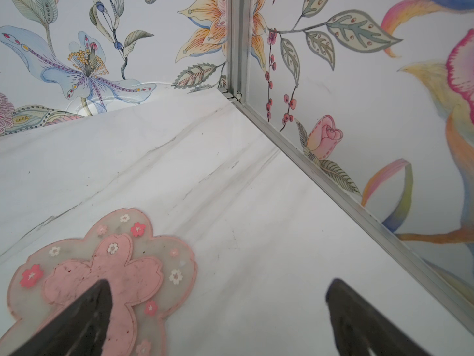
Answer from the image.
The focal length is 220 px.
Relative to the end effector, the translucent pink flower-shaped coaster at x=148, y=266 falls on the left.
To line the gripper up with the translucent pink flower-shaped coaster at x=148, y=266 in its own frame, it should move 58 mm to the left and 72 mm down.
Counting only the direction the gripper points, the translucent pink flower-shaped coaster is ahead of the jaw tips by 74 mm.
